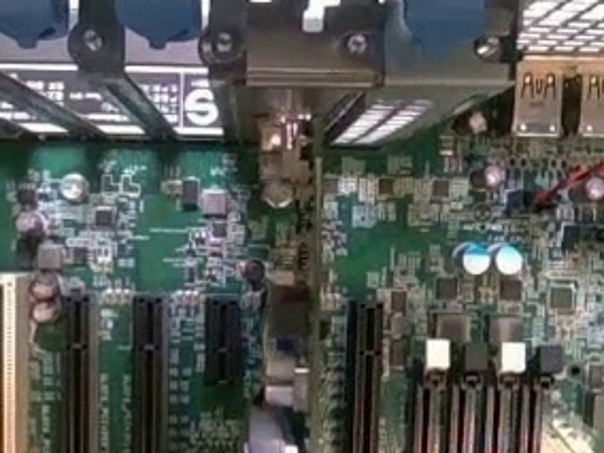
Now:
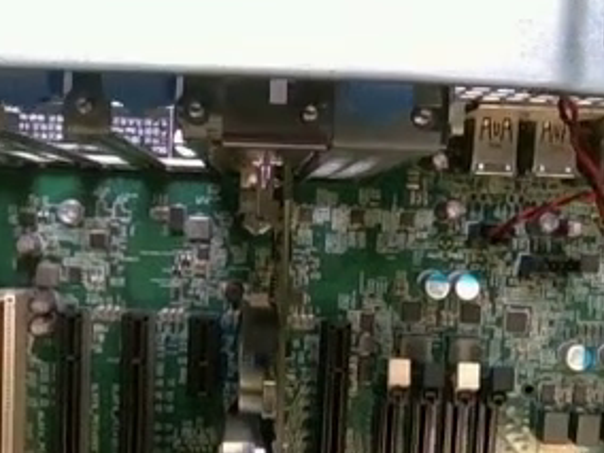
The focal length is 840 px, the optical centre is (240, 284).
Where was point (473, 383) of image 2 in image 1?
[518, 365]
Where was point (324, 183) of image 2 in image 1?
[349, 151]
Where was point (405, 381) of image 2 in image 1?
[444, 364]
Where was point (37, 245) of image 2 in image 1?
[38, 224]
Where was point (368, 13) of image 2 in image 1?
out of view
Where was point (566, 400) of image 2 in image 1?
out of view
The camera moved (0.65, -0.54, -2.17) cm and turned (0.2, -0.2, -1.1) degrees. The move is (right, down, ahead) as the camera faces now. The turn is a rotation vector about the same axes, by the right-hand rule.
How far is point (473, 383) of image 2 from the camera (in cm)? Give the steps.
In image 1: (518, 365)
Lens distortion: small
Without the rotation = (518, 365) rotated by (-0.2, 0.2, 1.1) degrees = (520, 373)
Disparity in x = 520 - 473 = 47 px
Pixels from centre = 520 - 240 = 280 px
Depth = (focal length × move right - pixels from centre × move ahead) / disparity = (840 × 0.65 - 280 × (-2.17)) / 47 = (546 - (-607.6)) / 47 = 1153.6 / 47 = 24.5 cm
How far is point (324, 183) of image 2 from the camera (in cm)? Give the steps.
In image 1: (349, 151)
Lens distortion: small
Without the rotation = (349, 151) rotated by (-0.2, 0.2, 1.1) degrees = (354, 156)
Disparity in x = 354 - 324 = 30 px
Pixels from centre = 354 - 240 = 114 px
Depth = (focal length × move right - pixels from centre × move ahead) / disparity = (840 × 0.65 - 114 × (-2.17)) / 30 = (546 - (-247.38)) / 30 = 793.38 / 30 = 26.4 cm
